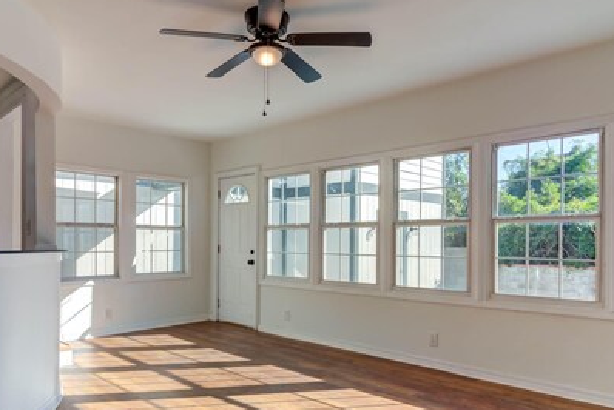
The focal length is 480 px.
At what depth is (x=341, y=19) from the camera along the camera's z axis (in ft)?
10.9

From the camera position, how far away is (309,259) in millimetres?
5842

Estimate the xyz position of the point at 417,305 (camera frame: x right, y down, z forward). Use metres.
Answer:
(1.09, 1.01, 4.68)

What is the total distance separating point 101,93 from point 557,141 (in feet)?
13.9

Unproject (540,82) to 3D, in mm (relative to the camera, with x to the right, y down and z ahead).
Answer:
(1909, -987, 4017)

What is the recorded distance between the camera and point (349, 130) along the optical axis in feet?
17.9

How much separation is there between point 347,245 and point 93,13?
337 centimetres

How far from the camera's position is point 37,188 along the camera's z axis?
12.0 ft

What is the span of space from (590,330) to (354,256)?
245 centimetres

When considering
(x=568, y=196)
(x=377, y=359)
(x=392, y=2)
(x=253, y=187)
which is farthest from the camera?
(x=253, y=187)

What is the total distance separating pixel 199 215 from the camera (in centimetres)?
706

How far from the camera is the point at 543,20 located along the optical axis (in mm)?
3369

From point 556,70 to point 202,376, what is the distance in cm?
392

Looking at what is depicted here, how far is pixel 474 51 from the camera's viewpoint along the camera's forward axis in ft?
12.7

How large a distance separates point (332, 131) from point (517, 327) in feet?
9.54

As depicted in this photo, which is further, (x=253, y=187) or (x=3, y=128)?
(x=253, y=187)

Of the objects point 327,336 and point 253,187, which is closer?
point 327,336

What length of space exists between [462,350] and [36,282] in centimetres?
353

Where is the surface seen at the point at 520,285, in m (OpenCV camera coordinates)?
(1.82, 0.70, 4.05)

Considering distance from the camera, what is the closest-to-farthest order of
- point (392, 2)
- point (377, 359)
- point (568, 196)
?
point (392, 2) < point (568, 196) < point (377, 359)

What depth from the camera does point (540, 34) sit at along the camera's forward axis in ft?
11.7

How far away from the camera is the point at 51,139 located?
3928 millimetres

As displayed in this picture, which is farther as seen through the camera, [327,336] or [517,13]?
[327,336]
